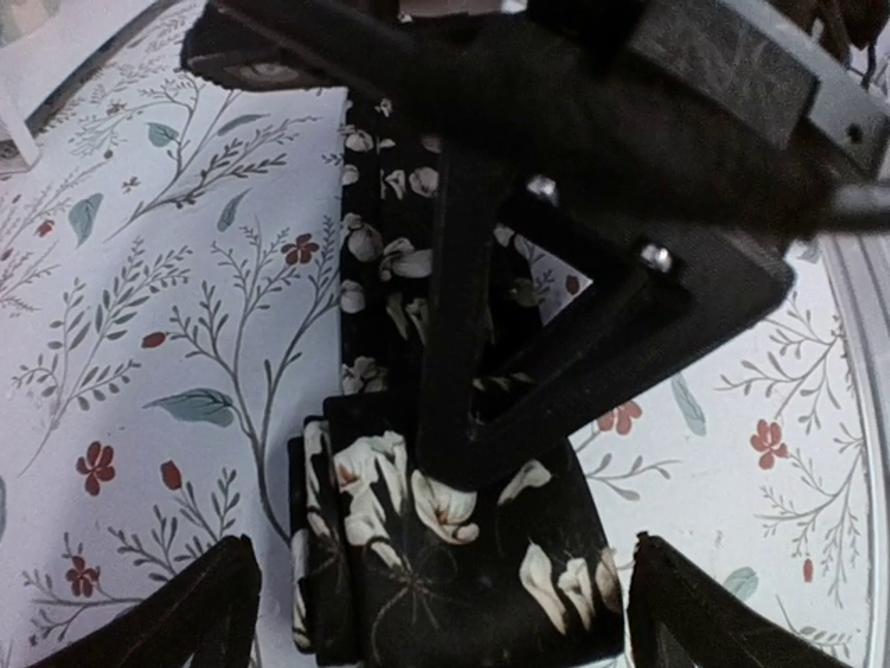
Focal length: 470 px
- Depth estimate for the black floral cloth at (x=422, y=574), please. Use centimeters. A rough figure will do. Number only.
= 8
